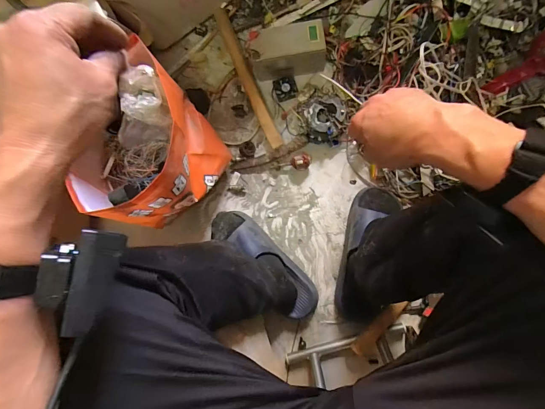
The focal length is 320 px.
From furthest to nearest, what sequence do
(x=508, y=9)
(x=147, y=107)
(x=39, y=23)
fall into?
1. (x=508, y=9)
2. (x=147, y=107)
3. (x=39, y=23)

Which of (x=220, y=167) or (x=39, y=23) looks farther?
(x=220, y=167)

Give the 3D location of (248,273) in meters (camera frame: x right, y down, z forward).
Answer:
(-0.038, 0.114, 0.528)

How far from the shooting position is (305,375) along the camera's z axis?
69.8 centimetres

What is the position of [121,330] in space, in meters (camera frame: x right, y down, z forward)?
(-0.140, 0.118, 0.307)

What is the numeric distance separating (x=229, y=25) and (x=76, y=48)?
1.655 ft

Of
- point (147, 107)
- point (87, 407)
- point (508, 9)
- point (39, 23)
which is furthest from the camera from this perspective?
point (508, 9)

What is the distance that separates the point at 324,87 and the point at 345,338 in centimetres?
53.5

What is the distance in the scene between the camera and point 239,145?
0.717 meters

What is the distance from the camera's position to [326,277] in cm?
69.1

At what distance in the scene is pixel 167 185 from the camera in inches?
19.95

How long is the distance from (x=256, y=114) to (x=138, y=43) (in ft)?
0.830

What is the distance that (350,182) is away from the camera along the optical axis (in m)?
0.688

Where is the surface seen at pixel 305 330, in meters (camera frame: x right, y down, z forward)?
(0.073, 0.274, 0.697)

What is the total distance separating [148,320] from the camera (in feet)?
1.054

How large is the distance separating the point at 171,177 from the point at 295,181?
11.62 inches

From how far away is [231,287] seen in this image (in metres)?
0.506

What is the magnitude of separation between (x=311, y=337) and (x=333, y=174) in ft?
1.170

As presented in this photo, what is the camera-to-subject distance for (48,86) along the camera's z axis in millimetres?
209

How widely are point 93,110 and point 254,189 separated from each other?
1.604 feet

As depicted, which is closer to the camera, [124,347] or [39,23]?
[39,23]

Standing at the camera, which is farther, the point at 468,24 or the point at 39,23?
the point at 468,24

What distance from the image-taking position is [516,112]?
0.653 m
